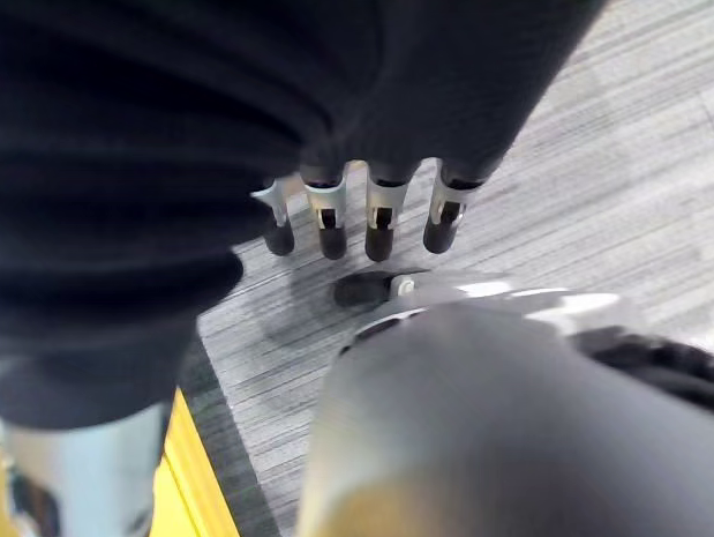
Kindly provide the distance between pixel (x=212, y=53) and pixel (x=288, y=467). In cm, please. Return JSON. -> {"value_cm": 67.1}
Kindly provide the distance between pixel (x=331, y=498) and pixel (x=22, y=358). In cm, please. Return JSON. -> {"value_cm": 7.1}
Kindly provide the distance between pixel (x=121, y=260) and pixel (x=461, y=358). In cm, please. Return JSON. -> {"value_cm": 7.6}
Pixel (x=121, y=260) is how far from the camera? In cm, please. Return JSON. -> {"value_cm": 6.2}
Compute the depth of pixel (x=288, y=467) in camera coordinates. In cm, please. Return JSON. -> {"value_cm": 60.2}
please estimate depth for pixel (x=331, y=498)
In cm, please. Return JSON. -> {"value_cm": 8.3}
